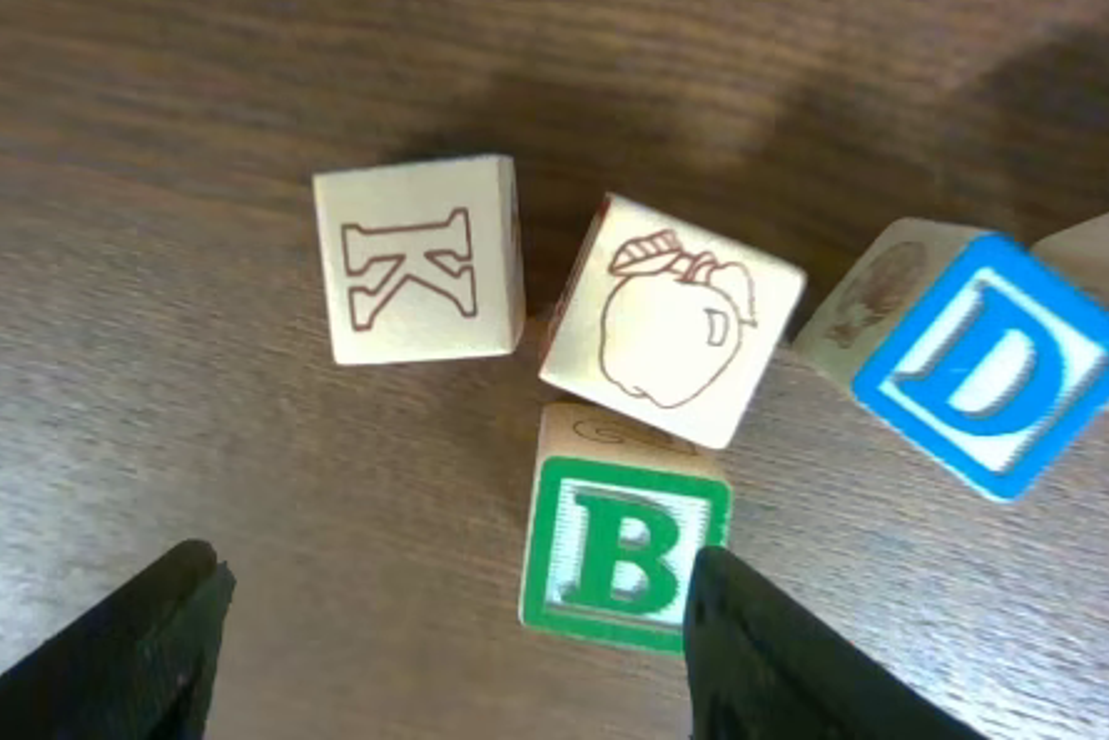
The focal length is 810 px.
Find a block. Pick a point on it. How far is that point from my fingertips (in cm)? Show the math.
Where the fingertips would meet: at (447, 585), depth: about 9.5 cm
Block: at (419, 240), depth: about 12.5 cm
Forward = object depth - fingertip depth = 12.5 - 9.5 = 3.0 cm
Right of the fingertips: about -0.4 cm
Down from the fingertips: about -4.2 cm
Straight-line distance = sqrt(forward^2 + right^2 + down^2) = sqrt(3.0^2 + (-0.4)^2 + (-4.2)^2) = 5.2 cm
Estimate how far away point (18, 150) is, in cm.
16.4
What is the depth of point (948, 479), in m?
0.148
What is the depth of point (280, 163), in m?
0.157
